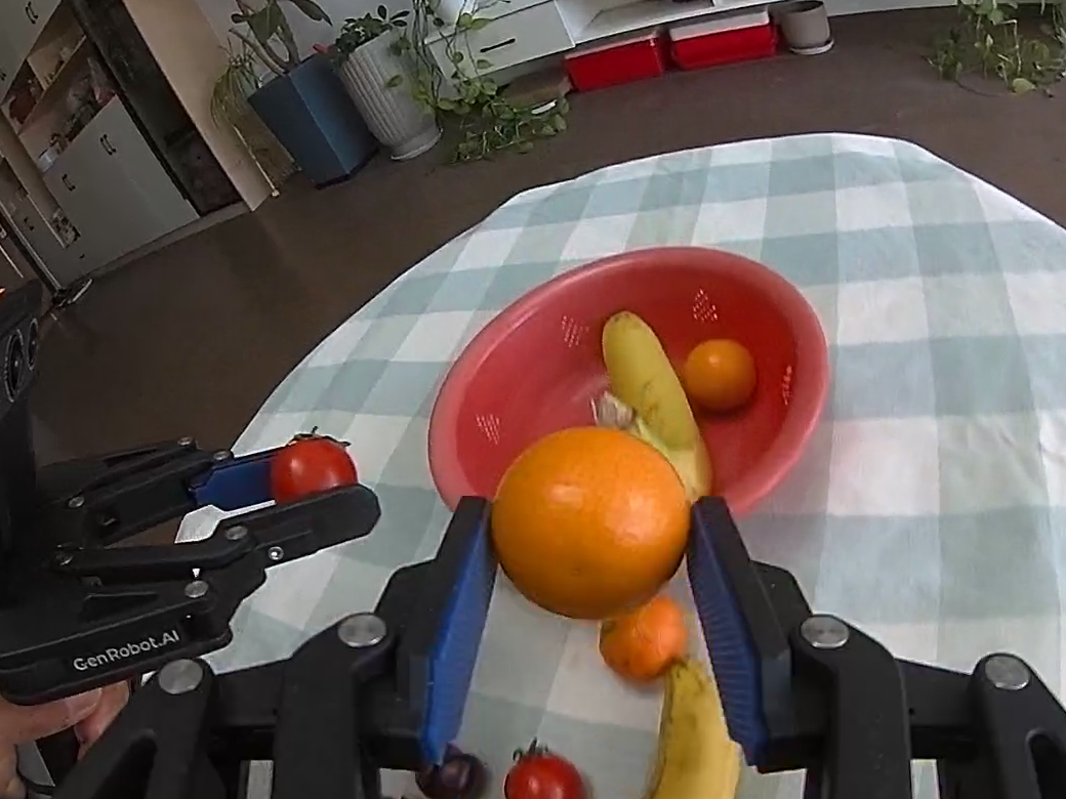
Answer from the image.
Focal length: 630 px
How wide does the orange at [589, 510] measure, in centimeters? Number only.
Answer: 3.6
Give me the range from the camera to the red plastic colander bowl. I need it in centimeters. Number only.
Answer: 35.8
